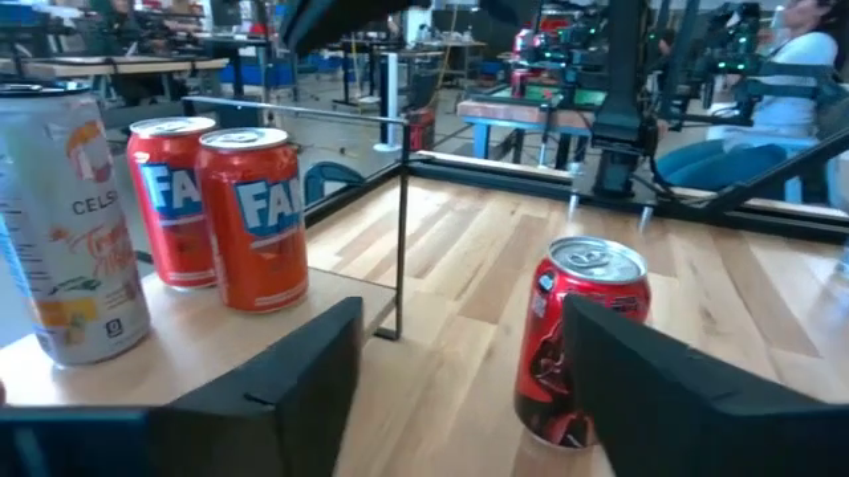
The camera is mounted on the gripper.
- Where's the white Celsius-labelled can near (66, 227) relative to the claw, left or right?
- left
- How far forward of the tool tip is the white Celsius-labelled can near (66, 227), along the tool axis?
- 0.113 metres
